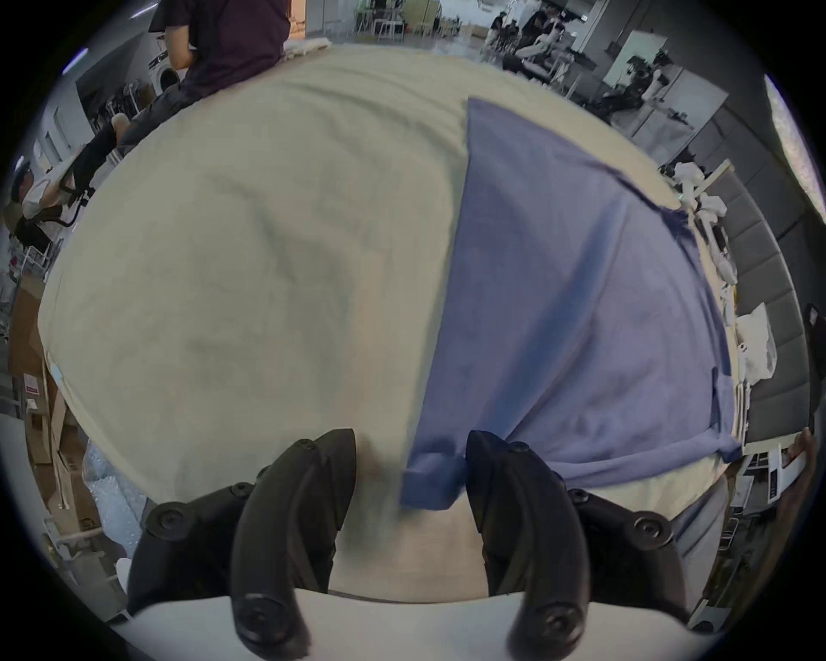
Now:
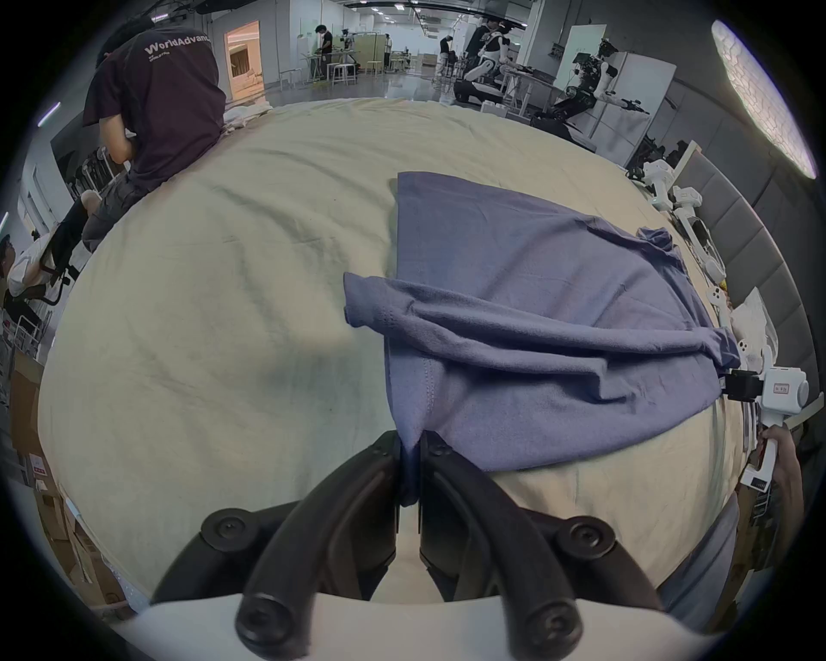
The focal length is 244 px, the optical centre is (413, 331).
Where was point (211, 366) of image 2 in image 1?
[295, 178]
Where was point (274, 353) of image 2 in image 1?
[365, 173]
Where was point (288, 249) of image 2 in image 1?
[376, 121]
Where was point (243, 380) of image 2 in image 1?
[330, 187]
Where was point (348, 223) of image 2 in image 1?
[428, 117]
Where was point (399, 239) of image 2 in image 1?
[471, 134]
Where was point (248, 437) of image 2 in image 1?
[327, 225]
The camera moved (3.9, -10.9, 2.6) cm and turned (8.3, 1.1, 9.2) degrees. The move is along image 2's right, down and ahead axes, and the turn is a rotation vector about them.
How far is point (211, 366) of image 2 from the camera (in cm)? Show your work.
In image 1: (295, 178)
Lens distortion: too large to triangulate
Depth by eye ≈ 14.4 cm
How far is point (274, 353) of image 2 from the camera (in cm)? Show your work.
In image 1: (365, 173)
Lens distortion: too large to triangulate
Depth by eye ≈ 15.6 cm
